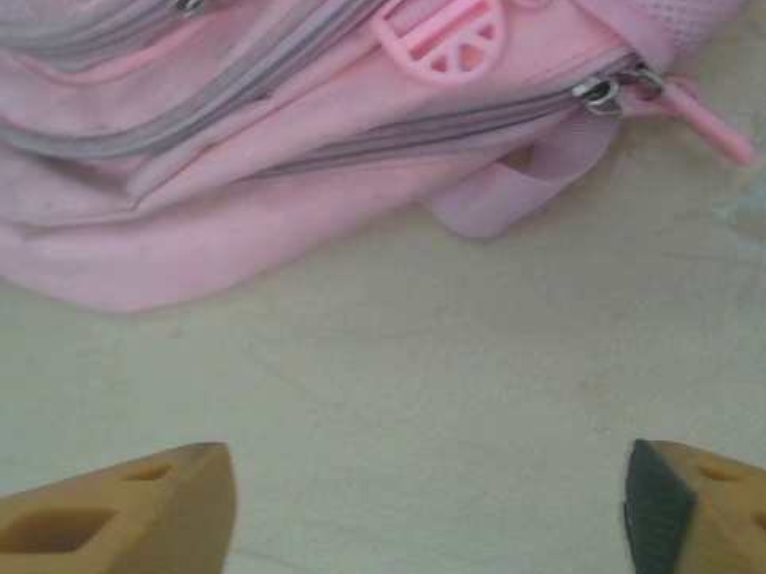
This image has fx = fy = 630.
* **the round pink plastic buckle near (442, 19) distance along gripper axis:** 0.104 metres.
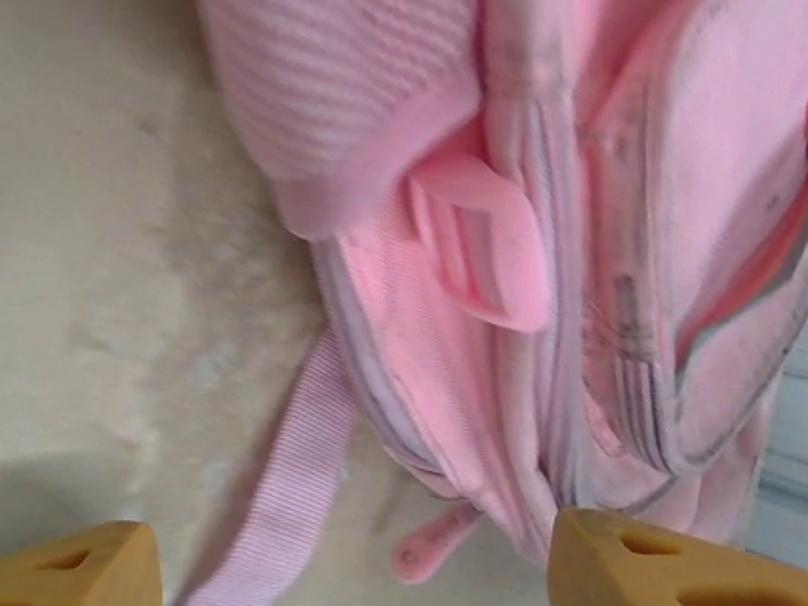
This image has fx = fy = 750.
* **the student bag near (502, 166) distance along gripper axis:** 0.064 metres.
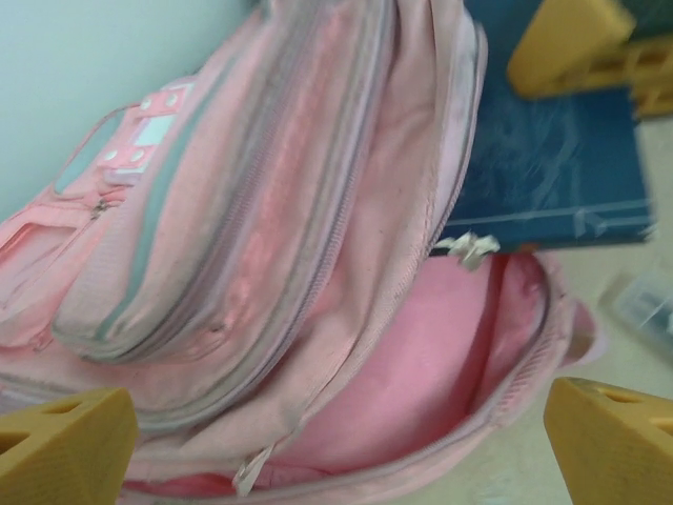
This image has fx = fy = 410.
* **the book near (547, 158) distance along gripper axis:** 0.071 metres.
